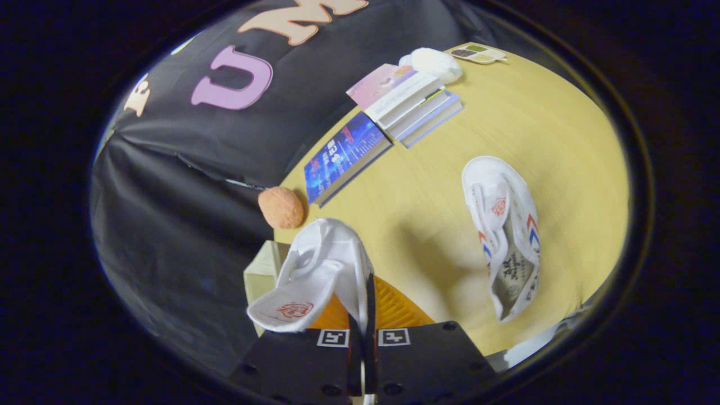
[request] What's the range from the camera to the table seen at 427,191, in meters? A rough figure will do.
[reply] 0.30 m.
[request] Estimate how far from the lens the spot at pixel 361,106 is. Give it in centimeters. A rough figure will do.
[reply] 35 cm.
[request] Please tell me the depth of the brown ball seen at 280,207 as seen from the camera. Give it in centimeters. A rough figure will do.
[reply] 48 cm.
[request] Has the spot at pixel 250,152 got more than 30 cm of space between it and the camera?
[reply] Yes.
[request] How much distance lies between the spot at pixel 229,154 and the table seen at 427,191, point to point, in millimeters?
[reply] 798 mm.
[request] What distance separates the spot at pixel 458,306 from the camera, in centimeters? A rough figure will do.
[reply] 21 cm.
